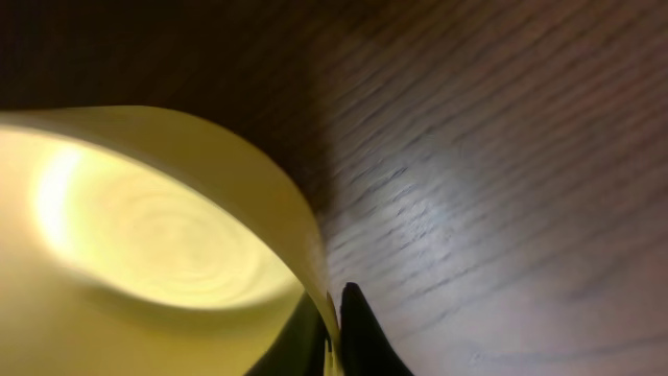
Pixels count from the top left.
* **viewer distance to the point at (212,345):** 133 millimeters
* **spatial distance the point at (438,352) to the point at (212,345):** 94 millimeters
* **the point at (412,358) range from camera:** 146 millimeters
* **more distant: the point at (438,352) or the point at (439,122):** the point at (438,352)
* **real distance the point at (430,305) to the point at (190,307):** 96 millimeters
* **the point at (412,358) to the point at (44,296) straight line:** 145 millimeters
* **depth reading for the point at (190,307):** 137 millimeters
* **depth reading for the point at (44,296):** 121 millimeters
